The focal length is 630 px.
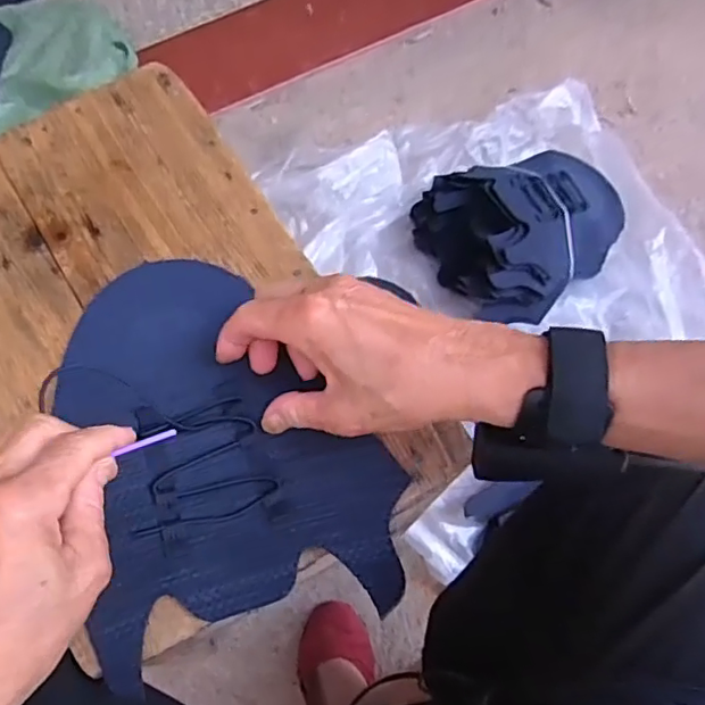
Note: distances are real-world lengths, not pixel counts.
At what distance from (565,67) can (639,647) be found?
984mm

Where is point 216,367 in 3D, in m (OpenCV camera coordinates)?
(-0.088, 0.012, 0.382)

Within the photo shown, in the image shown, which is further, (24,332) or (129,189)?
(129,189)

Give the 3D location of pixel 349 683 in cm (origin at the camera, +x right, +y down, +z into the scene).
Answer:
(-0.8, 34.7, 62.2)

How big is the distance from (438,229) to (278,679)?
2.051 feet

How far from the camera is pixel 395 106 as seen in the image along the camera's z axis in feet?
3.552

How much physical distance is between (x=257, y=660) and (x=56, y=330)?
48.1cm

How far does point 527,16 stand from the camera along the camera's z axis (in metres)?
1.188

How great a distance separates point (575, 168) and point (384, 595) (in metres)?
0.786

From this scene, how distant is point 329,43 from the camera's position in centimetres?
109.2

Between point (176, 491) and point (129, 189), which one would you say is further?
point (129, 189)

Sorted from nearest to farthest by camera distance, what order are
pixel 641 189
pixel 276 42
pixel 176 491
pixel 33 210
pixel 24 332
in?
pixel 176 491 → pixel 24 332 → pixel 33 210 → pixel 641 189 → pixel 276 42

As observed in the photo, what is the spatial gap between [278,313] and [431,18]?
956 mm

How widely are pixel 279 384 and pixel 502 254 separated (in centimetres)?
53.7

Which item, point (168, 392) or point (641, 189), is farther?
point (641, 189)

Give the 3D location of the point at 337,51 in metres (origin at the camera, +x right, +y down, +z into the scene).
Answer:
(-0.043, -0.459, 1.083)

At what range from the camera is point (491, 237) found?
856mm

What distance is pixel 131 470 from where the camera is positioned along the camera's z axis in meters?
0.341

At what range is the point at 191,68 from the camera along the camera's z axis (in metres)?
1.064

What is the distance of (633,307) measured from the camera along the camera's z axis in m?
0.892

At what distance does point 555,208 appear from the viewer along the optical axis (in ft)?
2.919

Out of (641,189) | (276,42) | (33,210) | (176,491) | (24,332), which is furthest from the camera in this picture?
(276,42)

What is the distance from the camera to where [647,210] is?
942mm
